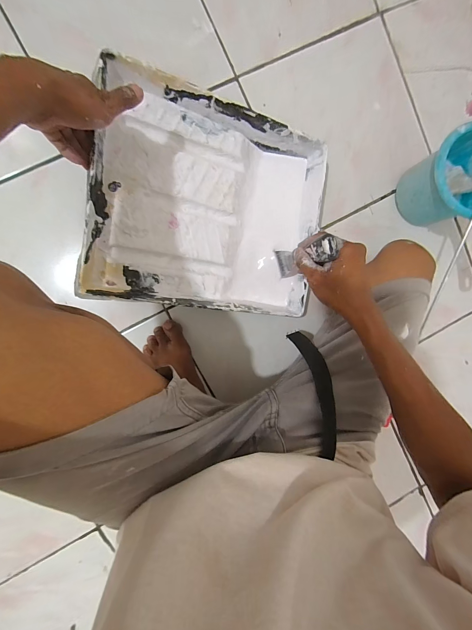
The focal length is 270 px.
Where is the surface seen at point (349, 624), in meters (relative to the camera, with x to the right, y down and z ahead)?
(0.077, 0.208, 0.183)

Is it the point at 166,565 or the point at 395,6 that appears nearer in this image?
the point at 166,565

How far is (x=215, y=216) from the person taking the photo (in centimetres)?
44.3

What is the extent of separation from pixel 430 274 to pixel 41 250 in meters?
0.67

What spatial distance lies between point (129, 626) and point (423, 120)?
0.81 meters

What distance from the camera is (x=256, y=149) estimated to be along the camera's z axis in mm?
464

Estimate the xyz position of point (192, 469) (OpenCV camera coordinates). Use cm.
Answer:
(-4.2, 15.1, 26.5)

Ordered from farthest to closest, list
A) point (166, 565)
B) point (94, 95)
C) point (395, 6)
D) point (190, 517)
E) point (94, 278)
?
point (395, 6) > point (94, 278) > point (94, 95) > point (190, 517) > point (166, 565)

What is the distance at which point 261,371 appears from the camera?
535 mm

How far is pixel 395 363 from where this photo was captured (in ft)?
1.02

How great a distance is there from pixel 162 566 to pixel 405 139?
727 mm

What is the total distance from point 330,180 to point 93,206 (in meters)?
0.42

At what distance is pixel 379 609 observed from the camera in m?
0.19

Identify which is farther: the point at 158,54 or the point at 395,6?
the point at 395,6

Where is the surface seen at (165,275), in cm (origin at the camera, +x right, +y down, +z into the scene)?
(-10.8, -6.1, 41.7)

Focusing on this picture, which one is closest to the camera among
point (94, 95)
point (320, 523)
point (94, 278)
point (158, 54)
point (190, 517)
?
point (190, 517)

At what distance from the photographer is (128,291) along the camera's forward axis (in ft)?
1.28

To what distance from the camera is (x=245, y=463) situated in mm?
259

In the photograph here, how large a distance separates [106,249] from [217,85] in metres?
0.37

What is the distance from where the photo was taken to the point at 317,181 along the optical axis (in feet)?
1.53

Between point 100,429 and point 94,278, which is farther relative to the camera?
point 94,278

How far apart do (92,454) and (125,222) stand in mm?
303

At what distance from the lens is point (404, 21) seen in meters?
0.52
